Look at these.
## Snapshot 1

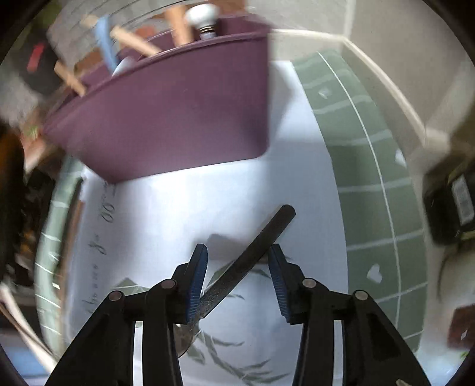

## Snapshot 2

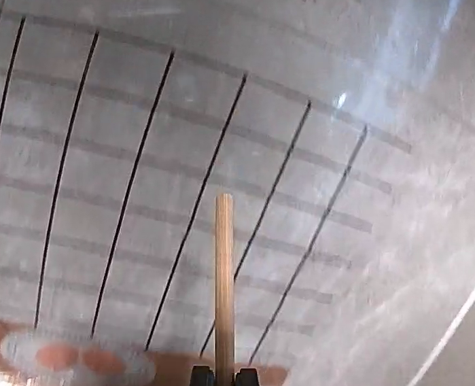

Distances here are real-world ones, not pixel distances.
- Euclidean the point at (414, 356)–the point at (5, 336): 35.0 centimeters
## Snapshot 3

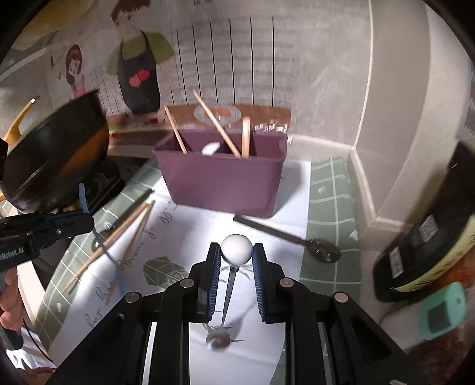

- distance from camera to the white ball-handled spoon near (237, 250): 11.2 centimeters
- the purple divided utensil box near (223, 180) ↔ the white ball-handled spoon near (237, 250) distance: 14.4 centimeters
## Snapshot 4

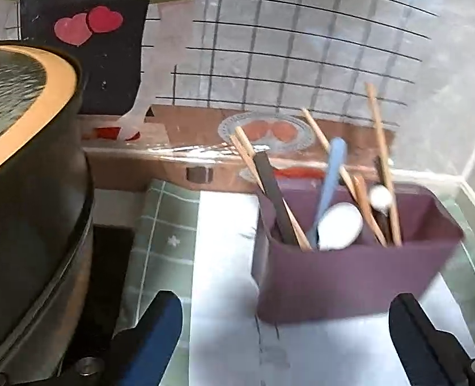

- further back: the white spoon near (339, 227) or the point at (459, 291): the point at (459, 291)
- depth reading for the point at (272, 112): 40.1 centimeters
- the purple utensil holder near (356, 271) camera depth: 27.2 centimeters
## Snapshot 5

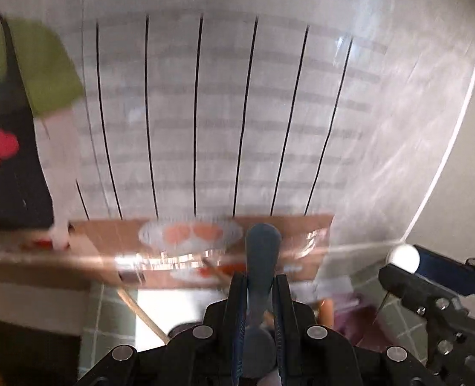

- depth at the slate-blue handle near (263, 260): 12.2 centimeters
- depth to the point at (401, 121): 22.9 centimeters
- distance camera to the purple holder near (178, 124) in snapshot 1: 10.9 centimeters
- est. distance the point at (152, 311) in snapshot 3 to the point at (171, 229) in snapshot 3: 21.9 centimeters
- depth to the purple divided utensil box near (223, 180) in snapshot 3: 24.2 centimeters
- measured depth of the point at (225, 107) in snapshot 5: 20.7 centimeters
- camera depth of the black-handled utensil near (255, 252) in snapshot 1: 12.4 centimeters
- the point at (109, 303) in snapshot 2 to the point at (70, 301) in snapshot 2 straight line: 2.6 centimeters
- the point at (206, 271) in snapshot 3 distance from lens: 8.9 centimeters
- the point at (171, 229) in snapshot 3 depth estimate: 27.3 centimeters
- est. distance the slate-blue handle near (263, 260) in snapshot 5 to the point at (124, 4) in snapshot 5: 20.0 centimeters
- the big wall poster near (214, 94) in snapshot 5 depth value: 20.0 centimeters
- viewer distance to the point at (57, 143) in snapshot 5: 20.0 centimeters
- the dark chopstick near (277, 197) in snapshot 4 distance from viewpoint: 29.9 centimeters
